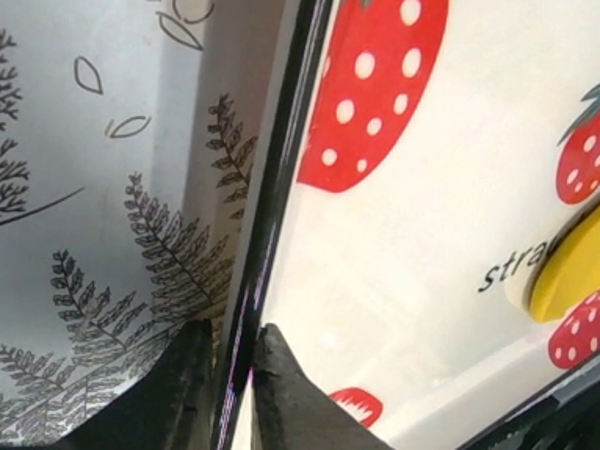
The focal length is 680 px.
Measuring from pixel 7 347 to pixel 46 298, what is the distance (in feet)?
0.04

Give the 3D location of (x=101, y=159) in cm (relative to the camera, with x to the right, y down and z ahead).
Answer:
(-3.1, -1.0, 10.4)

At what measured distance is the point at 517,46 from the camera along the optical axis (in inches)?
6.32

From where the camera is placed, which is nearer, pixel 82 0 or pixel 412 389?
pixel 82 0

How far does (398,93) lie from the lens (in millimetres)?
140

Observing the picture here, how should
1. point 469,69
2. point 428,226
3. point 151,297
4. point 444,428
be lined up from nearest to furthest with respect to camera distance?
1. point 151,297
2. point 469,69
3. point 428,226
4. point 444,428

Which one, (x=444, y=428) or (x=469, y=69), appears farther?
(x=444, y=428)

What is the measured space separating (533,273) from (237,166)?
0.17 meters

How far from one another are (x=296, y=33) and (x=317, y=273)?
0.07 metres

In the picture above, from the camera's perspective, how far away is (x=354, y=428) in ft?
0.29

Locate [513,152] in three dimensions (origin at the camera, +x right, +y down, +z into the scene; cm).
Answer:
(5.8, -2.0, 19.2)

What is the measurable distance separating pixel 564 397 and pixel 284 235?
41.2 centimetres

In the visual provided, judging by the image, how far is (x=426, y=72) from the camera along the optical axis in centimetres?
14.3

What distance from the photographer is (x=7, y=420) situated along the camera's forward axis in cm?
12.4

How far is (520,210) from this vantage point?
0.22 meters

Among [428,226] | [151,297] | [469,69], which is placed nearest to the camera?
[151,297]

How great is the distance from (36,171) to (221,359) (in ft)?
0.20

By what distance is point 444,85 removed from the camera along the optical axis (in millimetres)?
150

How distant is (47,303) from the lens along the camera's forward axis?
0.373ft

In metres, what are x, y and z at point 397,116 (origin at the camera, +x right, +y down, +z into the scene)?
(0.020, -0.022, 0.144)

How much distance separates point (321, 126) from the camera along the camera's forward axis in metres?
0.13

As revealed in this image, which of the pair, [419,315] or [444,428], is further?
[444,428]

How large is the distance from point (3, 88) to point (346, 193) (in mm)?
81
